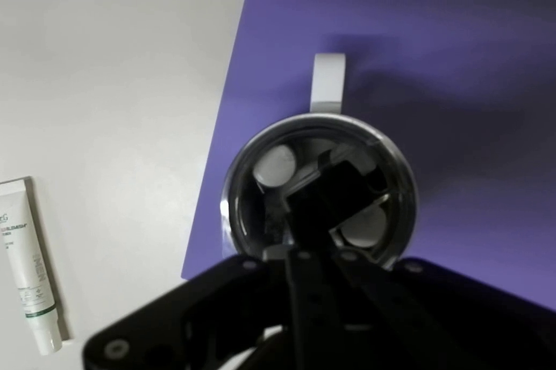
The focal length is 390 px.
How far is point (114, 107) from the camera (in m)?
0.288
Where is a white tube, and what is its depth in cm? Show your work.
Location: (8, 194)
Edges: (5, 183), (49, 353)
Span in the image = sqrt((49 - 5)**2 + (353 - 183)**2) = 176 px
True span ~ 14.2 cm
Distance from the camera = focal length * true span / span in the image = 390 * 14.2 / 176 = 31.5 cm
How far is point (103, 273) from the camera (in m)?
0.319
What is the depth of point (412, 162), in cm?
25.9
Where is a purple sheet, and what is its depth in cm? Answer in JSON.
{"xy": [462, 74], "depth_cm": 24.3}
